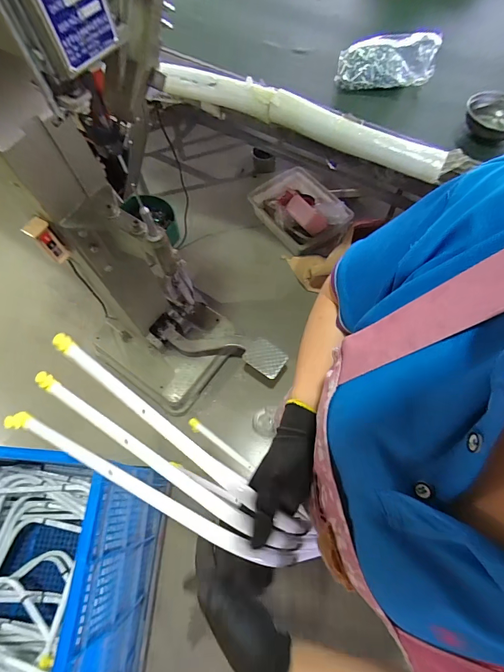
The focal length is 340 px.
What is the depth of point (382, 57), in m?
0.931
